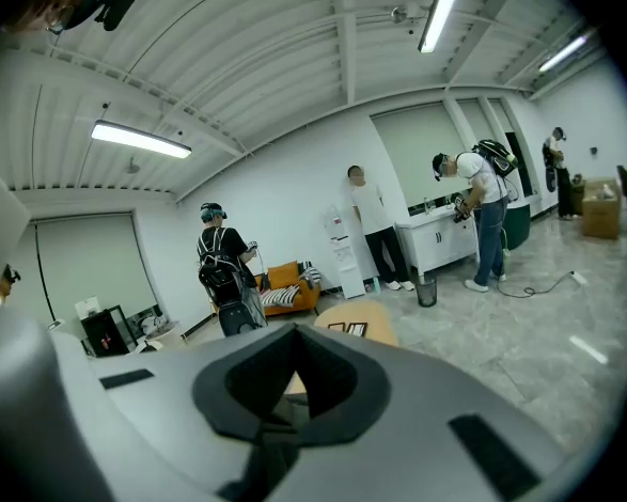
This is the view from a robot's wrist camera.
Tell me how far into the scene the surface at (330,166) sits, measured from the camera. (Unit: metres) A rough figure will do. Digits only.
2.1
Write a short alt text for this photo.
Wide-angle view of a white room where several people stand, some of them wearing headgear and backpacks.
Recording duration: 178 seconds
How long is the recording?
The recording is 178 seconds long.
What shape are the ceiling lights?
They are long, narrow and straight, like bars.
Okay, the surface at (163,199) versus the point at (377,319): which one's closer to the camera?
point at (377,319)
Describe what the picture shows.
A gripper fills the bottom of a fisheye view of a bright room with a grey floor, where people with backpacks stand near an orange sofa, a white cabinet and a man in a white T-shirt by the wall.
